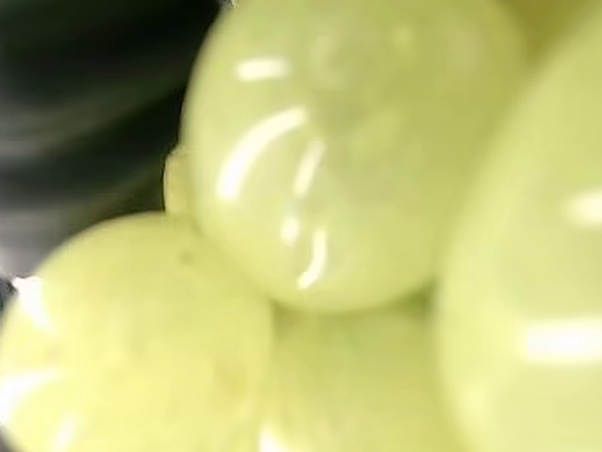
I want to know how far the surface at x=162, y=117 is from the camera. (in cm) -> roughly 7.0 cm
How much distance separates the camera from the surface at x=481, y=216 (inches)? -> roughly 2.5 in
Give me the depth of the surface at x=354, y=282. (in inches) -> roughly 2.2 in
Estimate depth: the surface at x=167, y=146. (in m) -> roughly 0.072 m
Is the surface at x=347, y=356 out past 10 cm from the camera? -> no
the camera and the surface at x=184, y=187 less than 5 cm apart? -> no
